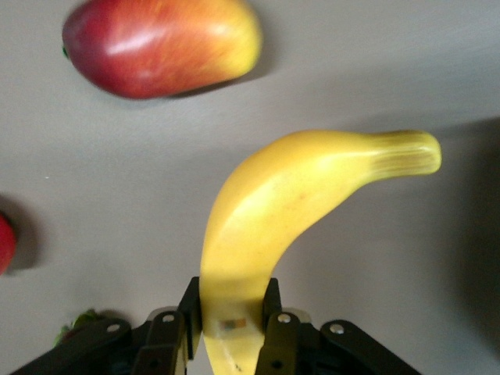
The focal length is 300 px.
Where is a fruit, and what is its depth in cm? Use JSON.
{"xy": [137, 48], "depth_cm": 16.9}
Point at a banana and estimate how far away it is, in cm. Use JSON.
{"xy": [302, 175], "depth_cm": 11.6}
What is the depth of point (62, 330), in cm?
30.2
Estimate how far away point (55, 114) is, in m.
0.25
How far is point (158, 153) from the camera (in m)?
0.24
